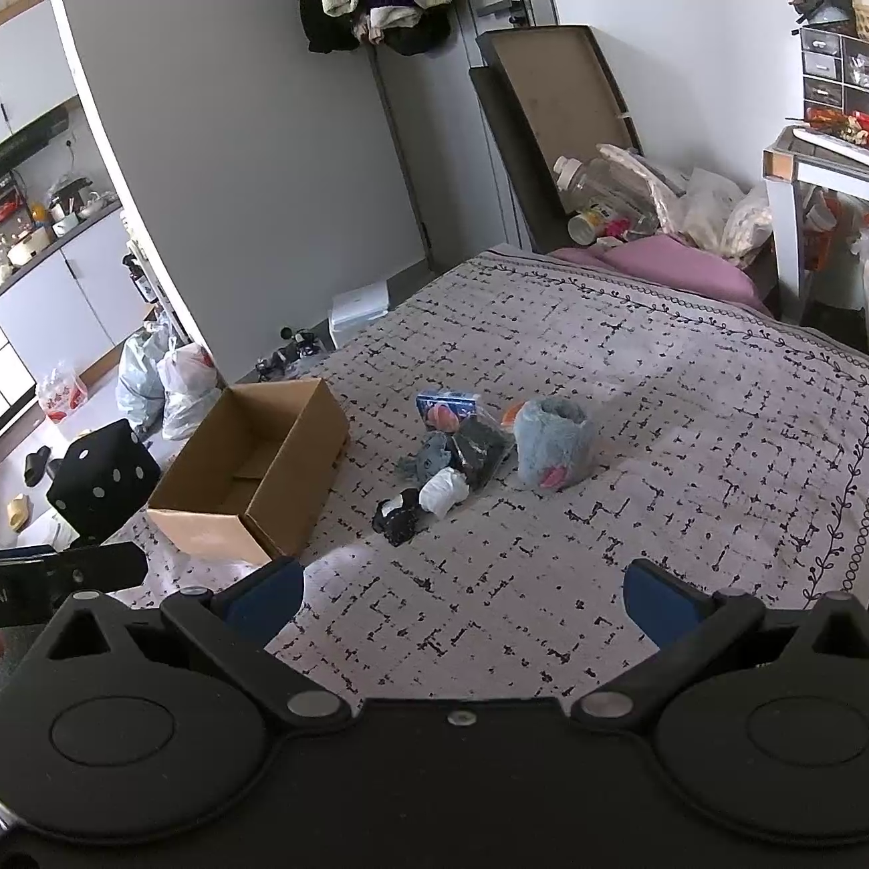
From where this photo was taken, how far away is the blue-grey plush in millimetres? Roughly is fine.
417
Judging by the image, how wide do you think the blue-grey plush is in millimetres? Roughly is fine.
72
In this picture, how far from the camera is the black dice cushion in millimetres? Roughly is fine.
1109
